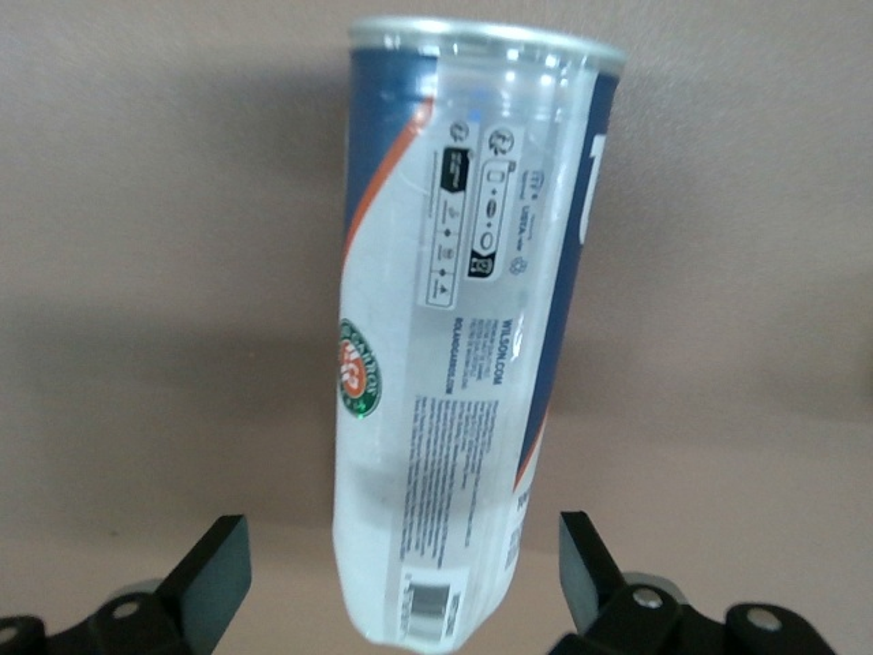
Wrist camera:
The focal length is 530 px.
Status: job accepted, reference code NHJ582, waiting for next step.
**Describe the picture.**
A white, blue and orange tennis ball can with printed text and a barcode sits between two black gripper fingers against a plain beige-brown surface.

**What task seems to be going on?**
A gripper seems to be approaching a tennis ball can, perhaps to pick it up.

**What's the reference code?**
NHJ582

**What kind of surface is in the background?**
A plain beige-brown surface

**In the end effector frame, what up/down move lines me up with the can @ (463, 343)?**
up 5.8 cm

